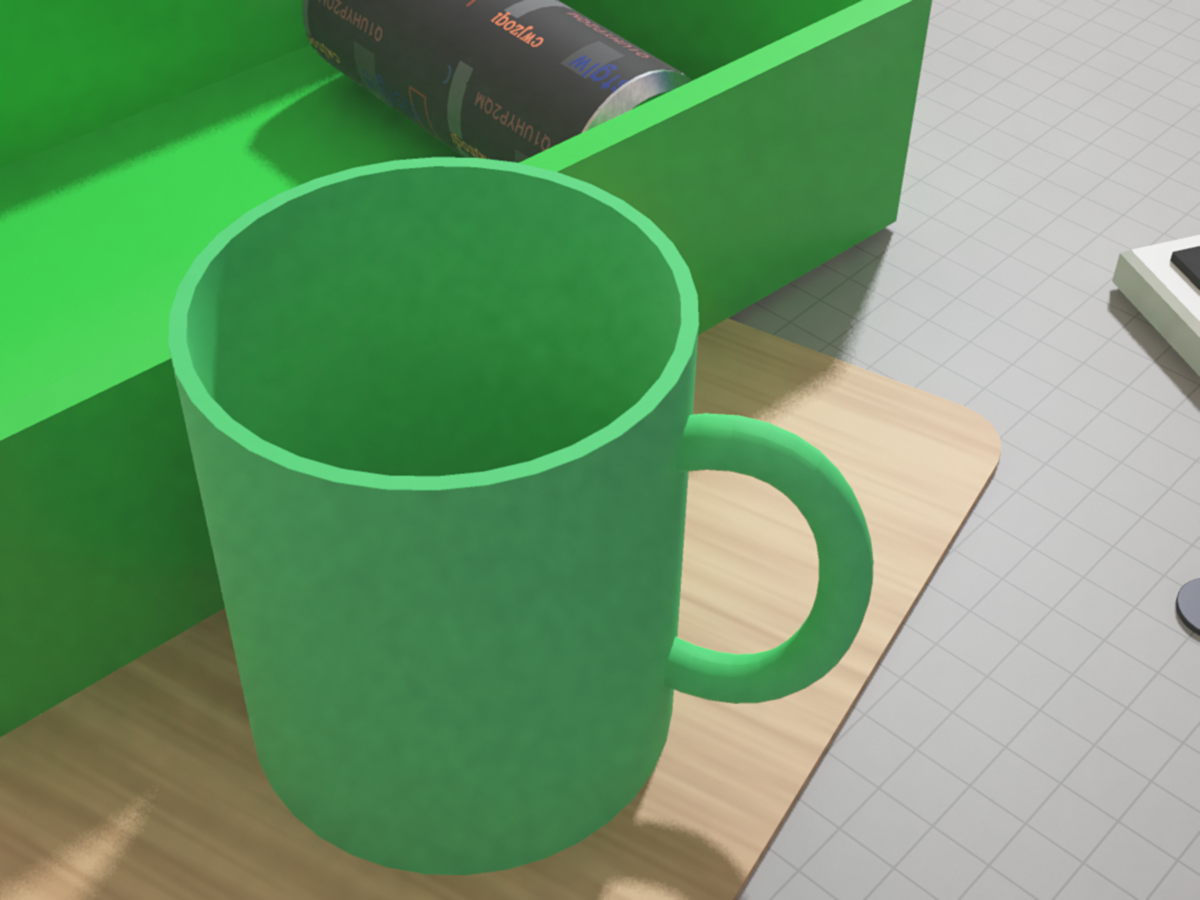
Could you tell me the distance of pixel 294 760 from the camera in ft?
1.07

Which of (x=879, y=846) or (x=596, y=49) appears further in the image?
(x=596, y=49)

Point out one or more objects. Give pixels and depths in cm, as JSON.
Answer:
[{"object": "mug", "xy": [479, 593], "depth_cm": 27.7}]

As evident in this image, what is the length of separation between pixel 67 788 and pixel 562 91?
0.22 metres

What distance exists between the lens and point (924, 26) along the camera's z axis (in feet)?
1.48

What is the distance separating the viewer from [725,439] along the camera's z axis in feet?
0.95

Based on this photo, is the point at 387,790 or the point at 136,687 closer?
the point at 387,790

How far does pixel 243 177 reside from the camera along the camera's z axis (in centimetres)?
50.3

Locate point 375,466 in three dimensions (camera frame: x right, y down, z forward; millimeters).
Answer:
(-50, 4, 372)

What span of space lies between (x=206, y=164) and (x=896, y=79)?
20.7 centimetres

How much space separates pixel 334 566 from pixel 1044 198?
1.019 feet

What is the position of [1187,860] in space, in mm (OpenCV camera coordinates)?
(120, 84, 341)

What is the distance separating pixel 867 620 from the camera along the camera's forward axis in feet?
1.26

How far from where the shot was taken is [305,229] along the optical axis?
0.32m

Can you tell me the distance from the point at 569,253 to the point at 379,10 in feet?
0.64

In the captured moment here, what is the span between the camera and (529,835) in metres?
0.33

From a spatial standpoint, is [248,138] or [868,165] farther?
[248,138]

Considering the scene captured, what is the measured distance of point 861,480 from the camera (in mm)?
416
